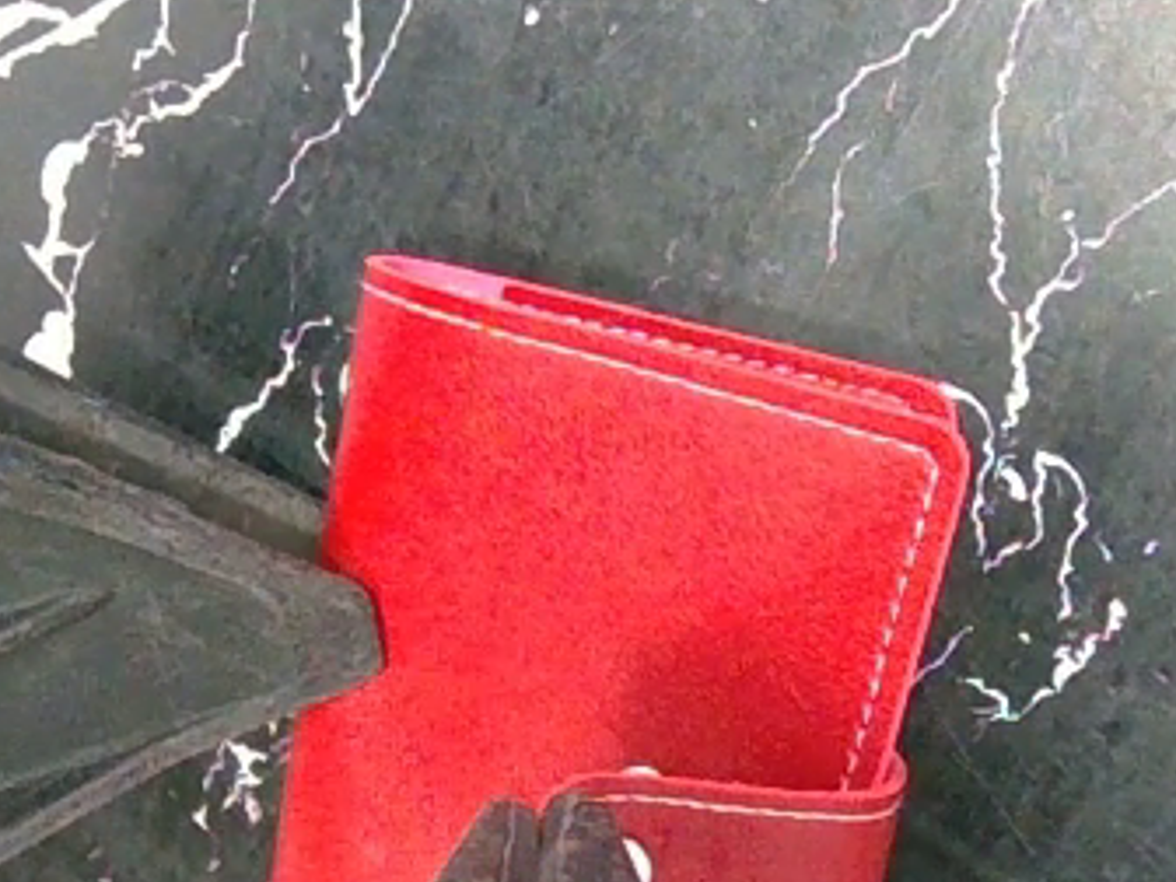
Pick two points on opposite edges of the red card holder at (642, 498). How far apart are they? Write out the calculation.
Physical size ~ 6.2 cm
Opposite edges: (385, 648), (892, 738)
Size in pixels = sqrt((892 - 385)**2 + (738 - 648)**2) = 515 px
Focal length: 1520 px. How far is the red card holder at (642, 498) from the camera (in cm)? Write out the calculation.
Depth = focal length * physical size / size in pixels = 1520 * 6.2 / 515 = 18.3 cm
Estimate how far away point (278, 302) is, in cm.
20.1
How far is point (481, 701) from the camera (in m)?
0.18
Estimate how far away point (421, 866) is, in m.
0.19
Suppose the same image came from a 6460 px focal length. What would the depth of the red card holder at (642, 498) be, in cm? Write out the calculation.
Depth = focal length * physical size / size in pixels = 6460 * 6.2 / 515 = 77.8 cm
